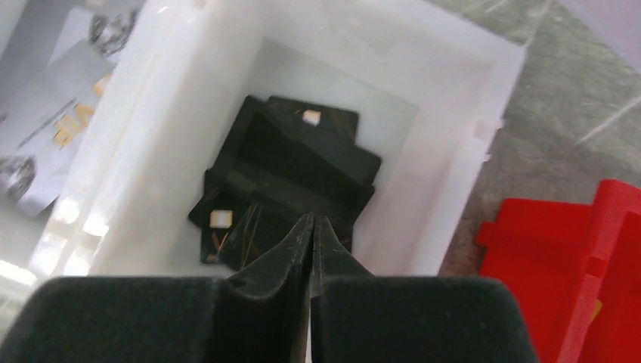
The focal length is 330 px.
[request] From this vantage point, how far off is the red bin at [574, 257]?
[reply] 13.3 centimetres.
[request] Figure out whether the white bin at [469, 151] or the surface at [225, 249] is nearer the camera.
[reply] The white bin at [469, 151].
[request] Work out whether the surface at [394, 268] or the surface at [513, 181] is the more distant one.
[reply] The surface at [513, 181].
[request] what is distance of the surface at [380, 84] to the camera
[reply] 18.3 centimetres.
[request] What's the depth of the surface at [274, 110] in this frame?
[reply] 18.6 centimetres.
